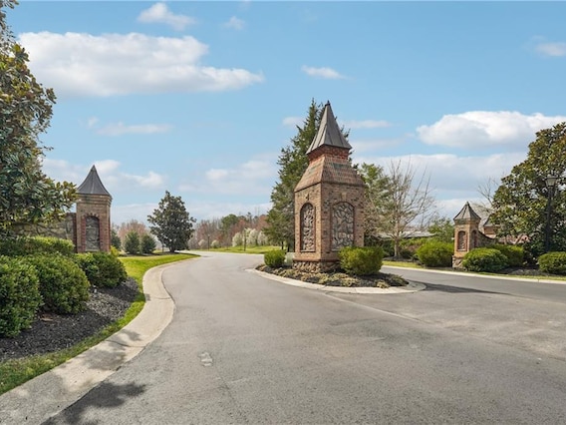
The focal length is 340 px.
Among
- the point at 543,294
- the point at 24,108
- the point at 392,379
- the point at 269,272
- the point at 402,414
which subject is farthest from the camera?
the point at 269,272

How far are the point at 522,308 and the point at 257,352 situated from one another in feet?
24.7

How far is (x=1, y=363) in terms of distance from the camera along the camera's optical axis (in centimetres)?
410

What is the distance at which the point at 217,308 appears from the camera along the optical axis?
847 centimetres

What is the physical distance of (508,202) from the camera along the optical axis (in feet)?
68.0

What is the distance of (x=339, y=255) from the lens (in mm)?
14092

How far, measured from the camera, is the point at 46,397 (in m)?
3.44

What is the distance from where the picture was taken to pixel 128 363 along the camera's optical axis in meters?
4.56

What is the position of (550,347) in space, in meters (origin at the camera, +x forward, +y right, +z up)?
(5.60, 4.34, -2.19)

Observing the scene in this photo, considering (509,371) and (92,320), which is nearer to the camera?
(509,371)

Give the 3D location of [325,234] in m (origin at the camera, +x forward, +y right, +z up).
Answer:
(14.07, 1.74, -0.92)

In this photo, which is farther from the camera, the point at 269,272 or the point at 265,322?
the point at 269,272

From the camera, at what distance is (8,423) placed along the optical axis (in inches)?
116

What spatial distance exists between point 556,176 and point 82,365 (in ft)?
76.8

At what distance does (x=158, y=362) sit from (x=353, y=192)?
11547 millimetres

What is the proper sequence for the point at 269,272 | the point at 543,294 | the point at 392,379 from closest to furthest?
the point at 392,379
the point at 543,294
the point at 269,272

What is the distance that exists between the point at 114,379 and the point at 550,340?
22.8ft

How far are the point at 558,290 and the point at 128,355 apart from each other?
1432 centimetres

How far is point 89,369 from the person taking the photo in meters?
4.22

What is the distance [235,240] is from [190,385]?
56.5 m

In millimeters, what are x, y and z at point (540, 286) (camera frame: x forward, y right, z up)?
(13554, 10125, -2919)

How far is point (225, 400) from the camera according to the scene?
355 centimetres

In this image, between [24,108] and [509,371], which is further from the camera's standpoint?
[24,108]
